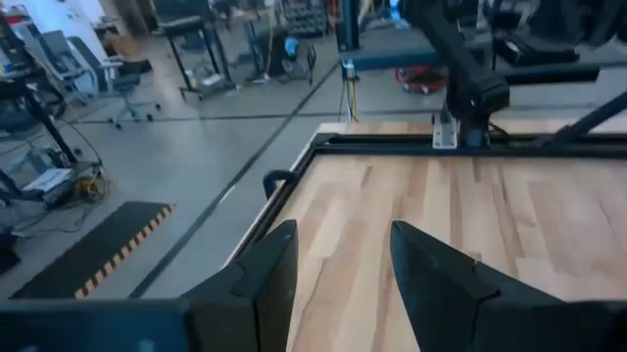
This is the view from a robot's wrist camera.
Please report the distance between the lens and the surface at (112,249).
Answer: 196.7 cm
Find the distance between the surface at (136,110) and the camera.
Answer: 418.4 cm
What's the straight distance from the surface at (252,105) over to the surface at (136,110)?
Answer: 166.3 cm
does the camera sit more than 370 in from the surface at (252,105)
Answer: No
